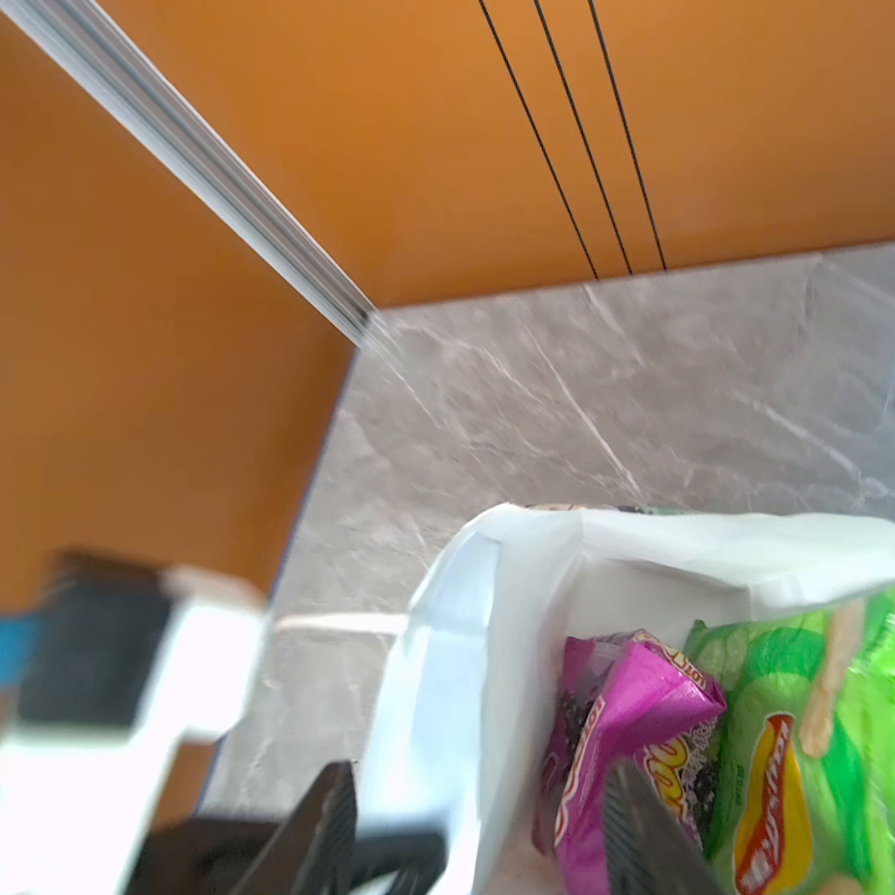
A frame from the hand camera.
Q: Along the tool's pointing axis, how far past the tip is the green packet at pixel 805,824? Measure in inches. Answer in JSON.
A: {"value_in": 3.0}
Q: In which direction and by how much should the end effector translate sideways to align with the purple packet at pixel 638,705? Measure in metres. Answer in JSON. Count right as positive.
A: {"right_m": 0.083}
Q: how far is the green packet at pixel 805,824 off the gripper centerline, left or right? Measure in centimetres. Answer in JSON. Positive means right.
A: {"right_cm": 13.2}
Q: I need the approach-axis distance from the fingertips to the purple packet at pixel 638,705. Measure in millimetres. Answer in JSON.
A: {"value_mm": 139}
